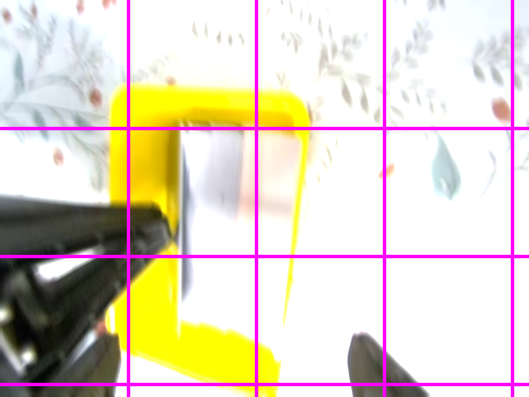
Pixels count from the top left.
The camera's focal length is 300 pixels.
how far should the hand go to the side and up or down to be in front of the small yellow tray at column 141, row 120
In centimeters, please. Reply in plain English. Shift 4.9 cm to the left and 4.5 cm up.
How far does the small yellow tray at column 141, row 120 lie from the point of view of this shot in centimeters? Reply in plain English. The small yellow tray at column 141, row 120 sits about 14.9 cm away.
